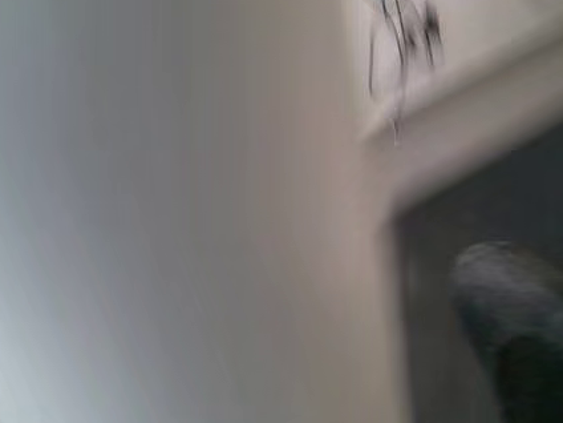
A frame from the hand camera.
[request] distance from camera to point (256, 206)?
[reply] 4.9cm
[request] I need the actual distance from point (194, 418) to point (175, 406), not the on-screen one.
[reply] 0.2cm
[request] Find the depth of point (551, 375).
[reply] 6.8cm
[request] Please report the distance between the lens and point (161, 72).
[reply] 4.5cm
[request] please estimate depth for point (276, 64)
[reply] 4.6cm
[request] Along the viewing direction, how far away is point (194, 418)?
[reply] 5.4cm
